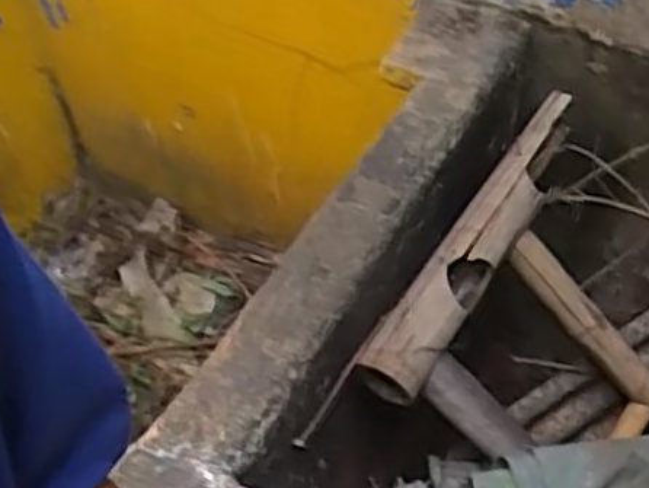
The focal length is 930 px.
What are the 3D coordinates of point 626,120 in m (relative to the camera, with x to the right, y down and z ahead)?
(0.446, -0.184, 1.324)

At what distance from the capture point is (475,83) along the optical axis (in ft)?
3.880

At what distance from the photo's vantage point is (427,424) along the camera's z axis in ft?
4.107

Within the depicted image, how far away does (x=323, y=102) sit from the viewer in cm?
166.6

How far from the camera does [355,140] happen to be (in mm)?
1709

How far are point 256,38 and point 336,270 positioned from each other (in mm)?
730

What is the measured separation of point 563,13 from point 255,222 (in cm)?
94.5

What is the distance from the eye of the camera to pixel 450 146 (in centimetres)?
113.8

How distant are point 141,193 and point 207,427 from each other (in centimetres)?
126.8

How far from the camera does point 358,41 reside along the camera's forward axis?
1.498 metres

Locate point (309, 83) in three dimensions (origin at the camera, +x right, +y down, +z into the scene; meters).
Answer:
(-0.023, -0.280, 1.646)

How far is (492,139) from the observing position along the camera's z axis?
1261 mm

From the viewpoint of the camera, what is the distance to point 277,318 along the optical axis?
966mm

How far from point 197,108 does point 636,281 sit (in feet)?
2.937

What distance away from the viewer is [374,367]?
3.377 feet

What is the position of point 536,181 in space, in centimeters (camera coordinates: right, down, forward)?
(27.6, -8.2, 118.5)
